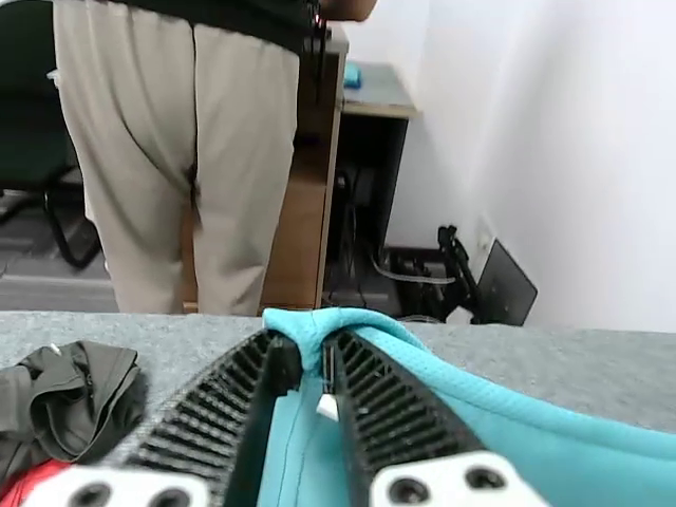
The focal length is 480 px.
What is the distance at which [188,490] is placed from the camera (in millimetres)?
71

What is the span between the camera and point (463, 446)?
0.08m

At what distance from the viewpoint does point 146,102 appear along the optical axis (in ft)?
2.26

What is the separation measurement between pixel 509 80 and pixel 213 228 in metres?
0.79

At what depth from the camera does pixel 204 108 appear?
0.70 m

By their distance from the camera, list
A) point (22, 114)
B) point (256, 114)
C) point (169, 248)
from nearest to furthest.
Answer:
point (256, 114) → point (169, 248) → point (22, 114)

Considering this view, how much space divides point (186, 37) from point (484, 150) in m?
0.85

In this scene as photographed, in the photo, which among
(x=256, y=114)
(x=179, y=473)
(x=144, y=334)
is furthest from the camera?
(x=256, y=114)

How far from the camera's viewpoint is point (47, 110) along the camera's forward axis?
1.32 meters

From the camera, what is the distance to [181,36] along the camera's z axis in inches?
25.72

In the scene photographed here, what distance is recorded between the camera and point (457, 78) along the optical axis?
1.31m

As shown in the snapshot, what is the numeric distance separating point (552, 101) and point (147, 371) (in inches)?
37.16

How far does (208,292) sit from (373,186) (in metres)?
0.76

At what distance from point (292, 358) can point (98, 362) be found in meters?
0.39

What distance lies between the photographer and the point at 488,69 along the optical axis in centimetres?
119.8

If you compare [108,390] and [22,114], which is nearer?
[108,390]

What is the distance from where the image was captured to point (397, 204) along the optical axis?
148.6 cm

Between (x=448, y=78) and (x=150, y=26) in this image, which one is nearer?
(x=150, y=26)

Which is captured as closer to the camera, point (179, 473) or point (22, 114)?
point (179, 473)

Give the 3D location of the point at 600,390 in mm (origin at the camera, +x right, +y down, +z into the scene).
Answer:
(316, 162, 551)

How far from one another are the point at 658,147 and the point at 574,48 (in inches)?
11.07

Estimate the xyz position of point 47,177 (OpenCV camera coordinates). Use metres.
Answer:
(-0.774, -0.197, 1.342)

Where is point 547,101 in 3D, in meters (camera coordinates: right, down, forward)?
(0.477, -0.314, 1.031)
